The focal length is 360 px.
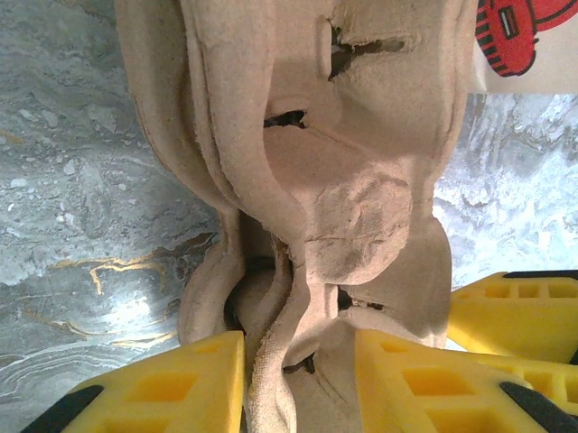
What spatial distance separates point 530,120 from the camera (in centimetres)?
28.4

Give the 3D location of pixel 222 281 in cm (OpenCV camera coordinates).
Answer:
(-2.3, 2.1, 11.6)

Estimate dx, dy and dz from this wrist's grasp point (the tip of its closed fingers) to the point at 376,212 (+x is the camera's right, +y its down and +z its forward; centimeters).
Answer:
(2.3, -3.6, 1.1)

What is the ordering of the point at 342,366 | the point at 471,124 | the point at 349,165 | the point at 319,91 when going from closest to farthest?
the point at 349,165, the point at 319,91, the point at 342,366, the point at 471,124

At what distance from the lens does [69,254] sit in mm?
132

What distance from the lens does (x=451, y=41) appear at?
0.10 meters

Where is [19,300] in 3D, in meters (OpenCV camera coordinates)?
(-0.099, 0.030, 0.127)

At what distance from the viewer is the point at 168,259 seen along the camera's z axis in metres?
0.15

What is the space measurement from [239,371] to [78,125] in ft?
0.32

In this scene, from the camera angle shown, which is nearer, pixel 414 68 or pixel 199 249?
pixel 414 68

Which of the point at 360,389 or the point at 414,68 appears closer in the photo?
the point at 360,389

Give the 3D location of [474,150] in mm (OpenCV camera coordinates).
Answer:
(130, -48, 254)

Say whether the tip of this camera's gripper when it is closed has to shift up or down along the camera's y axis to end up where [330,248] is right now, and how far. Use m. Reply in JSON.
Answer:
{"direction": "up", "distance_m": 0.026}

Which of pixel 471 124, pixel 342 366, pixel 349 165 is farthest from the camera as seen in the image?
pixel 471 124

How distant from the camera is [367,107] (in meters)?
0.12

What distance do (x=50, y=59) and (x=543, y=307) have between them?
0.20 meters

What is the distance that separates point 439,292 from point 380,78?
94 millimetres

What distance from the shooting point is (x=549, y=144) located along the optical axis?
0.31 meters

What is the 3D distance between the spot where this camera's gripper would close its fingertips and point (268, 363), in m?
0.01

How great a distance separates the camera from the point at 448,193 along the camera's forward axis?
25.1 centimetres

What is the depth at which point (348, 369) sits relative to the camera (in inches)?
5.80

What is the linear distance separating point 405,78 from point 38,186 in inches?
5.04

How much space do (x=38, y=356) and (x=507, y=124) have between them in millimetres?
318

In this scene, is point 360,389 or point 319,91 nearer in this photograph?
point 360,389

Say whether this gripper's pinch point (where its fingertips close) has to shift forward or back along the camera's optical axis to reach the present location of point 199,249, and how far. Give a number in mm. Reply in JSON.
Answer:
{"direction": "forward", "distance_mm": 67}

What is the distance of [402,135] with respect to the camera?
0.401 ft
